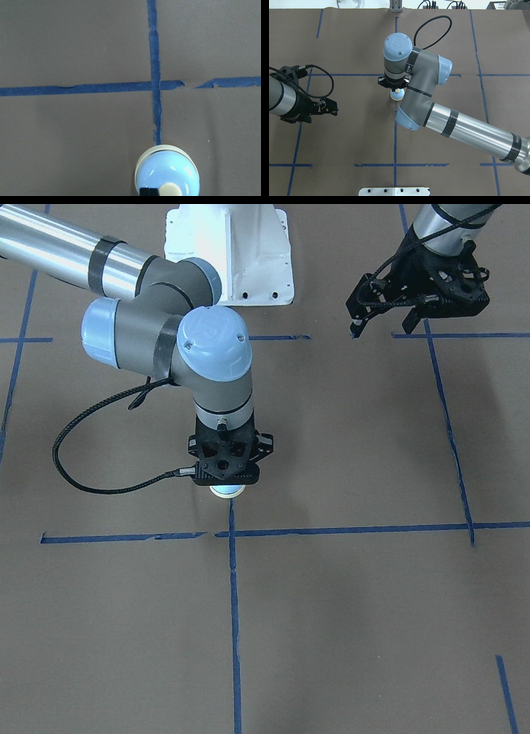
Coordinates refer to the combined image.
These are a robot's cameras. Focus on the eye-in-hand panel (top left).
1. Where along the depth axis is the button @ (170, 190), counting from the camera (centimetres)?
Maybe 15.9 cm.
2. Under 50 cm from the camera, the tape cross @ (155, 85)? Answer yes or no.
Yes
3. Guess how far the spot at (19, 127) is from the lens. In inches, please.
The depth is 8.4 in.
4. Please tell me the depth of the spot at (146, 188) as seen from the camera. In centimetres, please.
15.8 cm or so.
